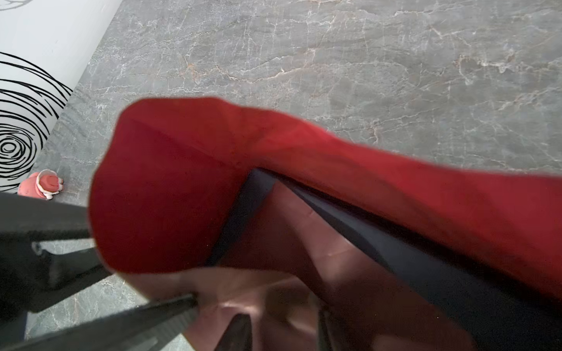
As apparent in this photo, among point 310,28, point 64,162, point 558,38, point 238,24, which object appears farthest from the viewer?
point 64,162

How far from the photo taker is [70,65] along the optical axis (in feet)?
1.707

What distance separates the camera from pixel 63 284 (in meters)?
0.117

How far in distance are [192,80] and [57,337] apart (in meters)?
0.342

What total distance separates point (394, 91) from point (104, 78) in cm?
47.4

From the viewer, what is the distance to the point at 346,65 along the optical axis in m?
0.274

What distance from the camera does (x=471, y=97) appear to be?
219 millimetres

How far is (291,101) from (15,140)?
0.550 metres

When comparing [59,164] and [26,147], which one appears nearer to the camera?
[59,164]

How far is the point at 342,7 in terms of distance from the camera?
11.72 inches

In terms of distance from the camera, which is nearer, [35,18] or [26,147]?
[35,18]

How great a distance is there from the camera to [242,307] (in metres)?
0.102

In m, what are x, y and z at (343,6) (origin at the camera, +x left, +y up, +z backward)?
(-0.071, 0.180, -0.297)

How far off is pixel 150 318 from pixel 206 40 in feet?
1.222

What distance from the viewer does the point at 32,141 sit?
511 mm

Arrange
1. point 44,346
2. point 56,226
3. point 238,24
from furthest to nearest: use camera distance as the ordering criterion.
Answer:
point 238,24, point 56,226, point 44,346

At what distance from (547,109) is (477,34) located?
0.084 metres

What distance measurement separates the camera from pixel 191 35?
15.49 inches

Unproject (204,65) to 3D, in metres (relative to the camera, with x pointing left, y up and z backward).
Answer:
(0.106, 0.142, -0.363)

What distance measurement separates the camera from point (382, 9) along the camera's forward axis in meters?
0.276

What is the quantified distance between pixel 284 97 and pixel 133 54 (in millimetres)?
310

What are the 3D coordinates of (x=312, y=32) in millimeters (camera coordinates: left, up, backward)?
(-37, 156, -305)
